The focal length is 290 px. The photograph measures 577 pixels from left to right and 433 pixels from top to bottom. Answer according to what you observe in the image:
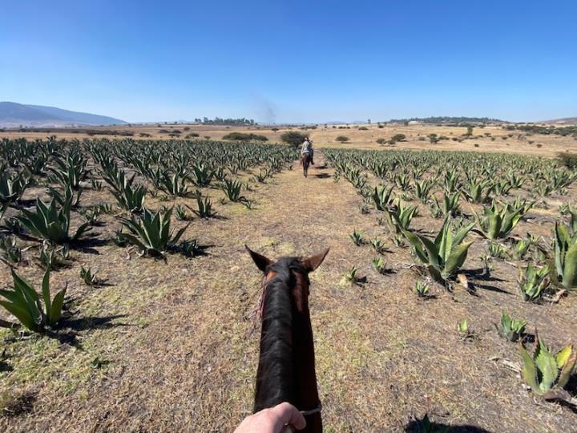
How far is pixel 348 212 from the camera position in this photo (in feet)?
27.3

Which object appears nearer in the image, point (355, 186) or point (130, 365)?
point (130, 365)

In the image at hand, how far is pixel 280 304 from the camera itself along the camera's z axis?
1441 millimetres

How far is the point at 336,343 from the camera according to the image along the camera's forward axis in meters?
3.27

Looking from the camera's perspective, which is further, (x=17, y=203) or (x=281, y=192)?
(x=281, y=192)

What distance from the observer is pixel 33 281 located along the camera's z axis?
4020mm

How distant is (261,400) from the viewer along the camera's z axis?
3.81ft

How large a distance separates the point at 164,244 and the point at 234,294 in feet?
6.30

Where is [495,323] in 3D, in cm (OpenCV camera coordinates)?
(256, 132, 354)

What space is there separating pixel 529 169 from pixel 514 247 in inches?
458

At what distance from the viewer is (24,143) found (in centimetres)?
1797

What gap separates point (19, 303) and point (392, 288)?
460cm

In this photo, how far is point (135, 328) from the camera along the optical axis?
3301 mm

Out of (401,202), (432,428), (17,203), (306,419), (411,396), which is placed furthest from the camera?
(401,202)

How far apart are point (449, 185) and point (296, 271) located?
9.33 meters

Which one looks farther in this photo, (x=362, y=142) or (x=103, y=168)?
(x=362, y=142)

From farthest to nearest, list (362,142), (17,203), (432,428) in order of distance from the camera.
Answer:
(362,142), (17,203), (432,428)

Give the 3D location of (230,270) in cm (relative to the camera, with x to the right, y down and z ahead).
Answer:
(-97, 90, 478)

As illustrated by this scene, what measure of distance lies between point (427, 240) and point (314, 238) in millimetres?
2475

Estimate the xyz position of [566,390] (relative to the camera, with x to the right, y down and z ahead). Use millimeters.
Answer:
(2473, 1553, 2557)

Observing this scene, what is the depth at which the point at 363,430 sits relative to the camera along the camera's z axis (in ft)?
7.79

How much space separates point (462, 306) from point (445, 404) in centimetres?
176

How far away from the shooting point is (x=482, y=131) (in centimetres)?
6331
